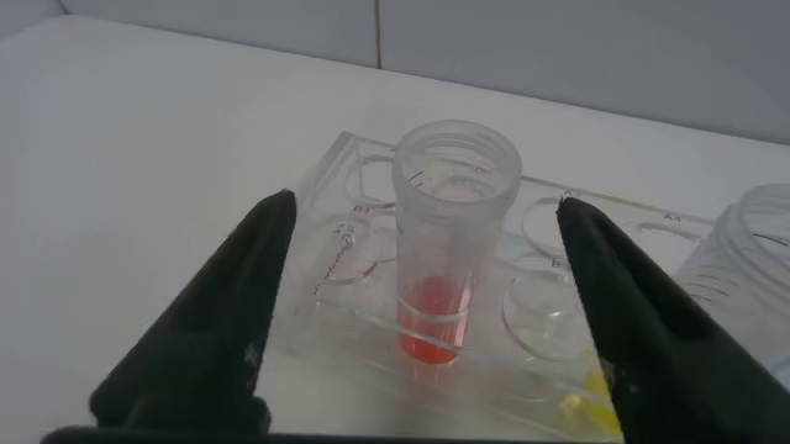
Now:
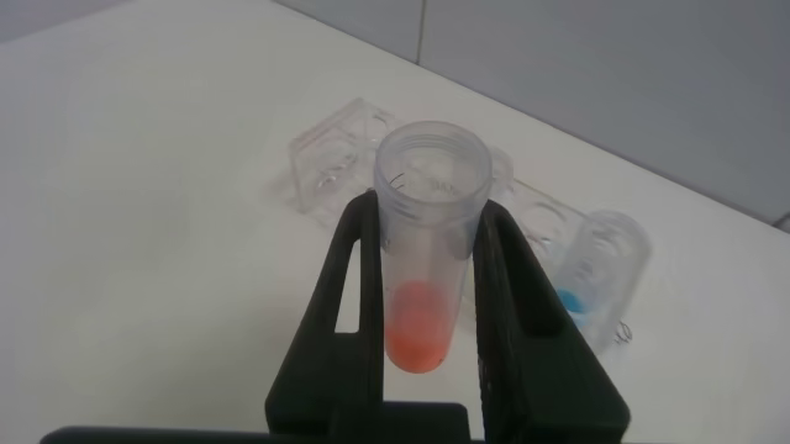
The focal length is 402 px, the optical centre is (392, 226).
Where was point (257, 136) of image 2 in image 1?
[179, 226]
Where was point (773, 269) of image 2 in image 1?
out of view
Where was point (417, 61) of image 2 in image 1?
[378, 64]
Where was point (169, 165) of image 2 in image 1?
[29, 323]
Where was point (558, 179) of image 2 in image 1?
[642, 179]
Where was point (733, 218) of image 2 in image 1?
out of view
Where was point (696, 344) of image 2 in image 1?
out of view
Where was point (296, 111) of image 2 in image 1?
[232, 171]
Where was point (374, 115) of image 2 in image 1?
[350, 149]
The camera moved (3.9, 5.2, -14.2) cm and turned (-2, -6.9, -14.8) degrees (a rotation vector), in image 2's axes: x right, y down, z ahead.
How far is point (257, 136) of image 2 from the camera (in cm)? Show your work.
Same point in image 1: (179, 226)
Lens distortion: small
With the camera's turn undone = (179, 226) rotated by (2, 6.9, 14.8) degrees = (245, 167)
Shift in y = 167 - 136 = 31 px
Pixels from centre = 167 - 226 = -59 px
Depth = (focal length × move down - pixels from centre × move ahead) / shift = (402 × 5.2 - (-59) × (-14.2)) / 31 = (2090.4 - 837.8) / 31 = 1252.6 / 31 = 40.4 cm
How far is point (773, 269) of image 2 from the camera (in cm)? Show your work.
Same point in image 1: out of view, so can't triangulate
Estimated depth ≈ 32.8 cm
